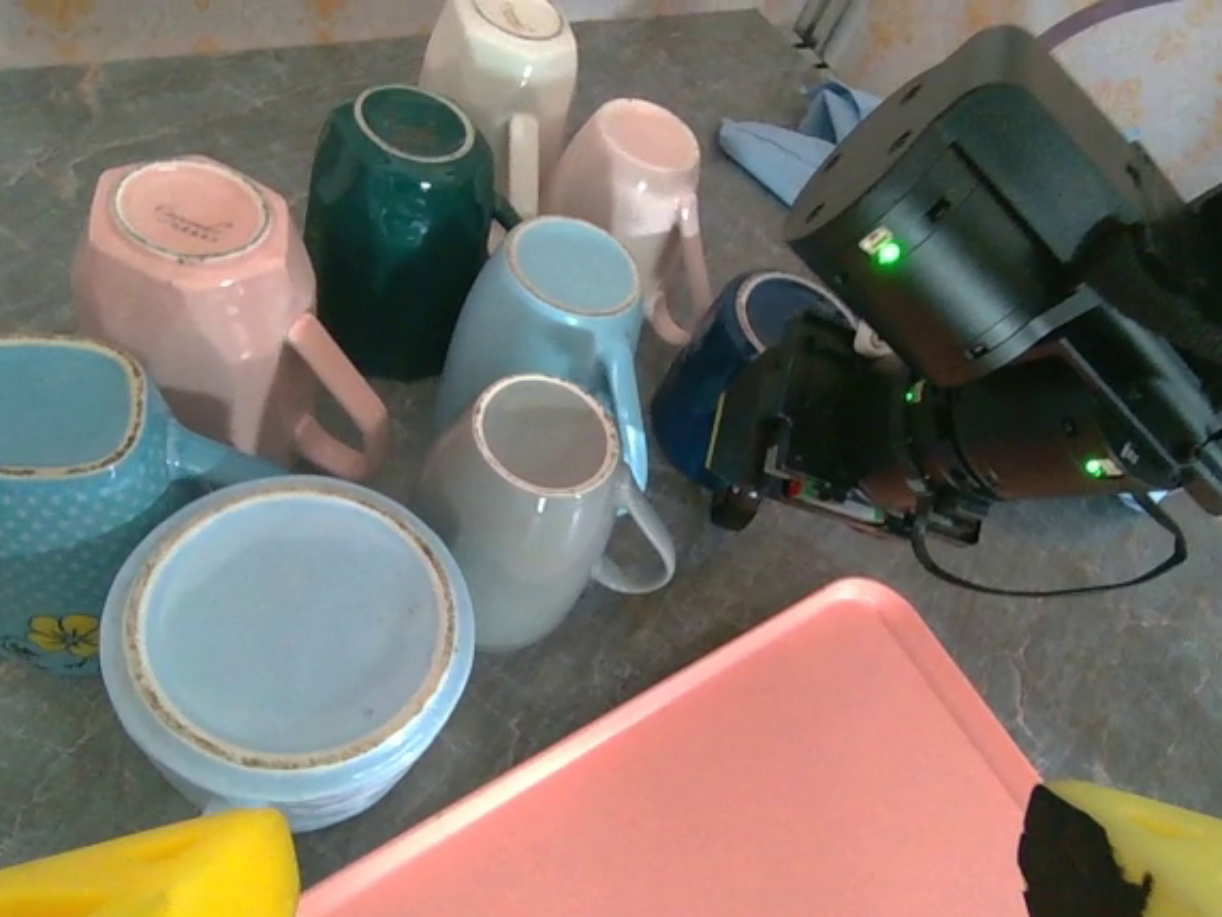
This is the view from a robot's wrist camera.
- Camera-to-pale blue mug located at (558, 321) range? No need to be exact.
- That's 322 millimeters.
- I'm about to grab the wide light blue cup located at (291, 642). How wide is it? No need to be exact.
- About 102 millimeters, judging by the image.
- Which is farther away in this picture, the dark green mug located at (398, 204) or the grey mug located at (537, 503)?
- I think the dark green mug.
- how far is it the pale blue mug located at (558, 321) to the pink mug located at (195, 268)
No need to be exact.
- My estimate is 124 millimeters.
